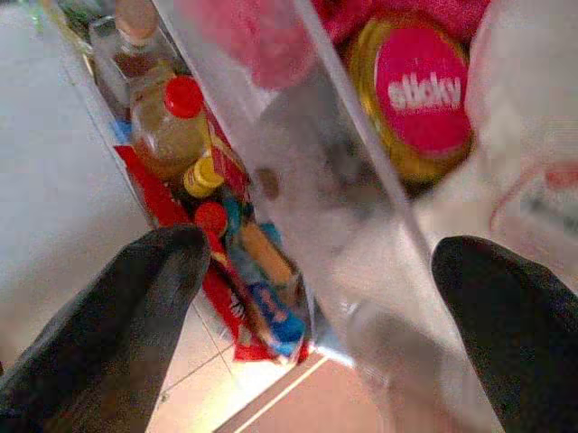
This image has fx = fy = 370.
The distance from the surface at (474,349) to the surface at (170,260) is 7.2 cm.
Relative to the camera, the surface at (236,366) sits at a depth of 71.2 cm.
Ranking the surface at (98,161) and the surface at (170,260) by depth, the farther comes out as the surface at (98,161).
